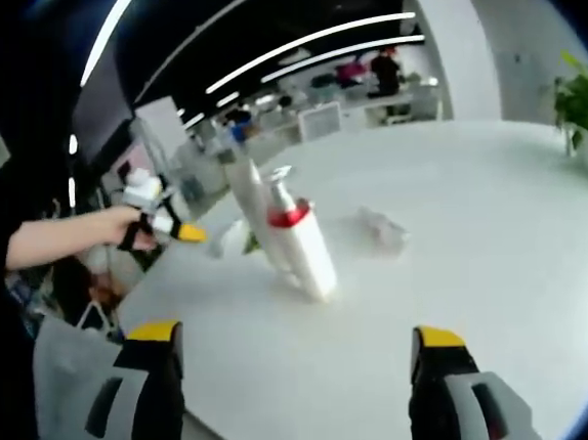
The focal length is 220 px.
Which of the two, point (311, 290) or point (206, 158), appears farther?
point (206, 158)

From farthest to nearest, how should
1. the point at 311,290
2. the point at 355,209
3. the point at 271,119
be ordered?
the point at 271,119, the point at 355,209, the point at 311,290

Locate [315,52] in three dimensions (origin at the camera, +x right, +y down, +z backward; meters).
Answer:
(0.467, -3.797, -3.834)

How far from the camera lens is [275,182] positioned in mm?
203

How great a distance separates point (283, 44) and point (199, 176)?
3.457m

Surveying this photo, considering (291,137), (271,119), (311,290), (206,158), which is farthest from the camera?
(271,119)

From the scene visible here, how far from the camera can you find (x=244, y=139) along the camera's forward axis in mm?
2930

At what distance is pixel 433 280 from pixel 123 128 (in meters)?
0.882

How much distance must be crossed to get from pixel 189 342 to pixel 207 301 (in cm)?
8.6

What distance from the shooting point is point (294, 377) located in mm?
185

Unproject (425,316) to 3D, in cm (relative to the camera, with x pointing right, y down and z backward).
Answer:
(14.2, 10.3, -18.6)

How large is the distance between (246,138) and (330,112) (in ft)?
5.119

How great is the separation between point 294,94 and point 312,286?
5.264m

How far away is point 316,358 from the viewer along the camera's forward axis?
19.7 centimetres

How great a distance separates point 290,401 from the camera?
0.160 m

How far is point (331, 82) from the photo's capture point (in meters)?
4.146

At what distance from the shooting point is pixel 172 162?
3.690 m

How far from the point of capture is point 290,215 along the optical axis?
20.8 cm

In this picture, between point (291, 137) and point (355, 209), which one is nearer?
point (355, 209)

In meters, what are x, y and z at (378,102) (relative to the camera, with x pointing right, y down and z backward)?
(0.963, -1.354, -2.104)

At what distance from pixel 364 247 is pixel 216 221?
475 millimetres

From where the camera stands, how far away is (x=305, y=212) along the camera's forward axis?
0.216 m

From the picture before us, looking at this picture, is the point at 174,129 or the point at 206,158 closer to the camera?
the point at 206,158
